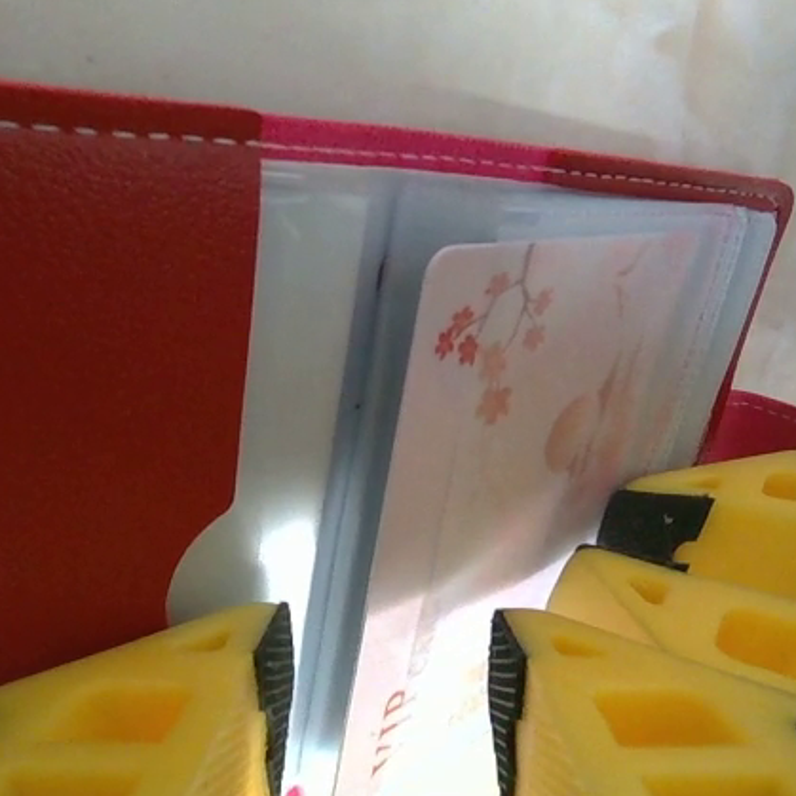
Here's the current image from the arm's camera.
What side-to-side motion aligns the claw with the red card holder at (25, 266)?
1.2 in left.
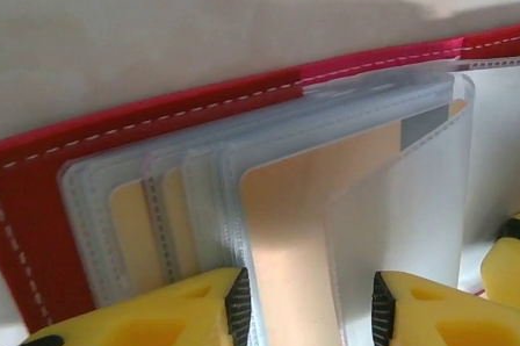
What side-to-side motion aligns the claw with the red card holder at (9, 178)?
1.9 in left.
